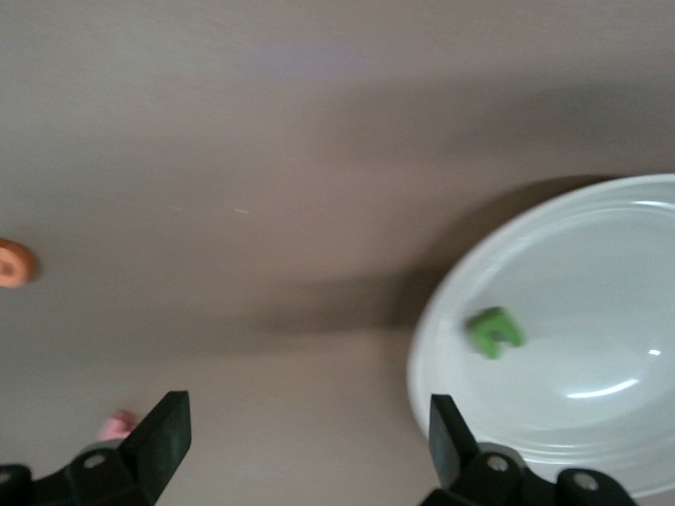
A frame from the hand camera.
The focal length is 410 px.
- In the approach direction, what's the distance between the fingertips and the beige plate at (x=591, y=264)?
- 42 mm
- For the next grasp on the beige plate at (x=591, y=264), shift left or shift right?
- right
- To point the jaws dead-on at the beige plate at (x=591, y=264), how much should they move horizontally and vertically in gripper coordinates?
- right by 136 mm, then up by 50 mm
